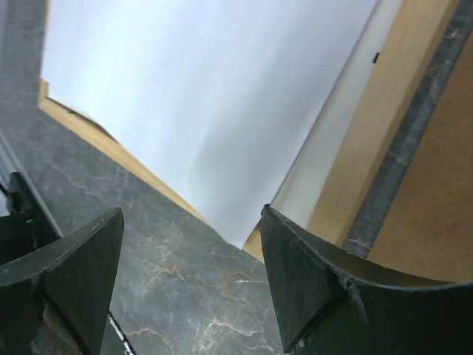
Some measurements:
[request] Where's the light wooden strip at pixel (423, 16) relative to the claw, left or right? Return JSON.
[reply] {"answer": "right"}
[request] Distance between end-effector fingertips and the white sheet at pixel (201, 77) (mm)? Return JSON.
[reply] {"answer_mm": 100}
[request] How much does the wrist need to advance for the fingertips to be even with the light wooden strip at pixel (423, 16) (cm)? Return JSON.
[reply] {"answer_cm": 4.5}
